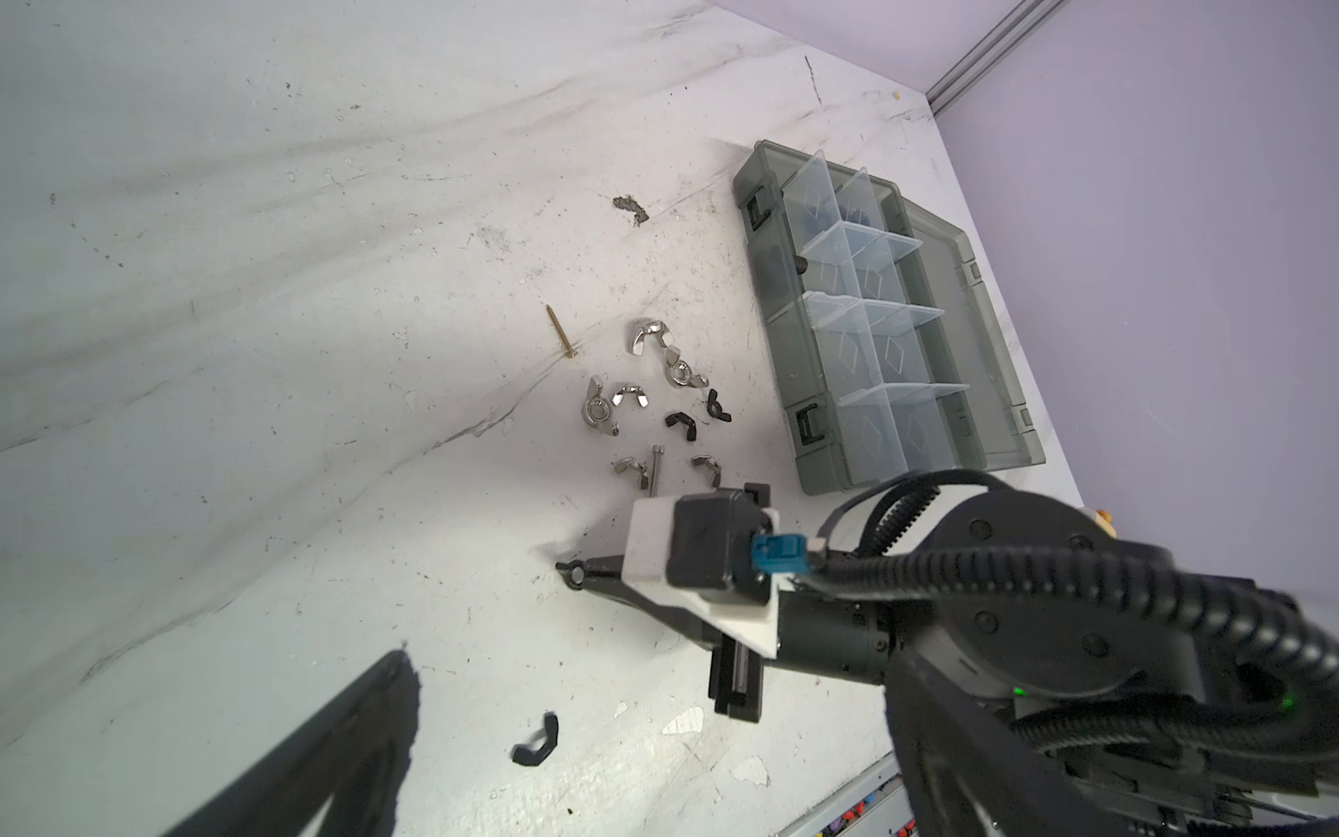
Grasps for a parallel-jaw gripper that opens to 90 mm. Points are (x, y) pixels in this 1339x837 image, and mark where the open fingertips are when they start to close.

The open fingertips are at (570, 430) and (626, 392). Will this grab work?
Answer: No

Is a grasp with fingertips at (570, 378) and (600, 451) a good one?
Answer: No

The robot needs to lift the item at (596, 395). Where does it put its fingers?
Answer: [[595, 355], [600, 467]]

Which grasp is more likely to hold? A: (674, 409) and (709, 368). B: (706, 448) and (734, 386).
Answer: A

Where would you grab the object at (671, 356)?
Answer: [[640, 363], [720, 391]]

